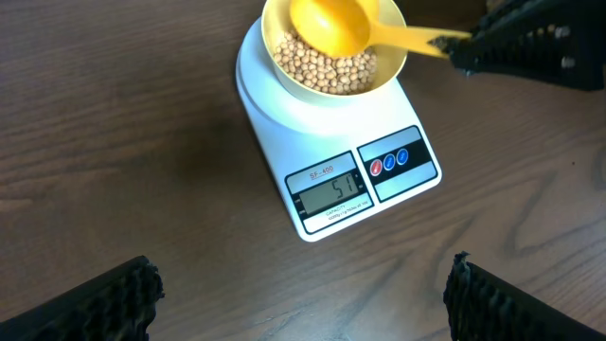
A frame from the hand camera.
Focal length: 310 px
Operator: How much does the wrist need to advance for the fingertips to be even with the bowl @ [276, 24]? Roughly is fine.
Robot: 21 centimeters
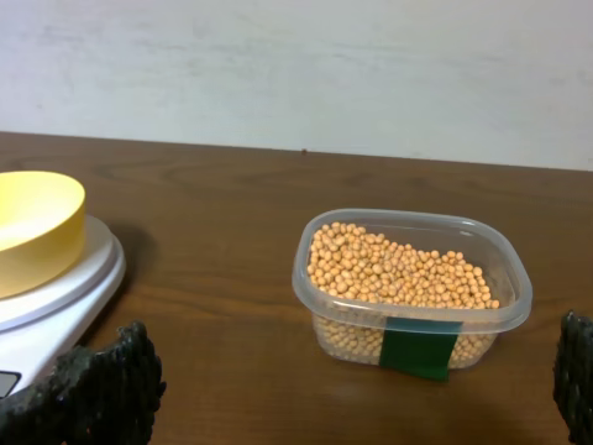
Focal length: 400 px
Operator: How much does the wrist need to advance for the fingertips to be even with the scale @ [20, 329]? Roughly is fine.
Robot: 14 centimeters
